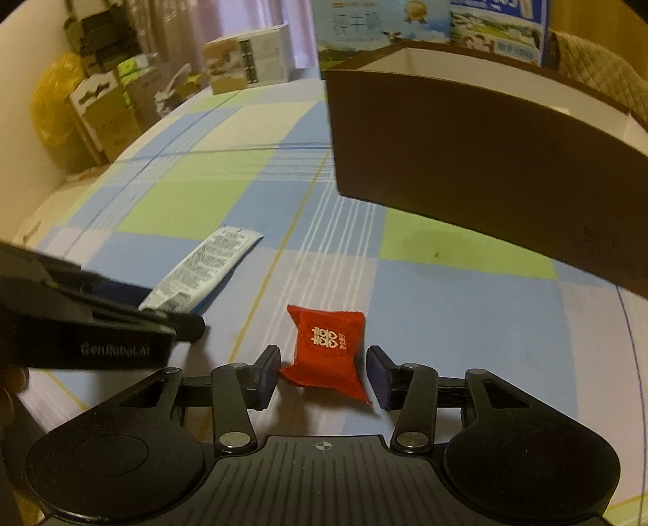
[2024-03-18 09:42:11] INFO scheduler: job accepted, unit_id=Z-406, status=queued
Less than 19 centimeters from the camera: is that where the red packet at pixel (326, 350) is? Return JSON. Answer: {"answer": true}
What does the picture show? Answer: A black gripper reaches around a small red packet on a checked tablecloth, with a white printed packet, another black gripper and several boxes nearby.
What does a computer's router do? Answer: A router passes data between networks, such as a home network and the internet.
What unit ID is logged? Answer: The logged unit ID is Z-406.
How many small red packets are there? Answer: There is one small red packet.
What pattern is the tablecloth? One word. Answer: Plaid
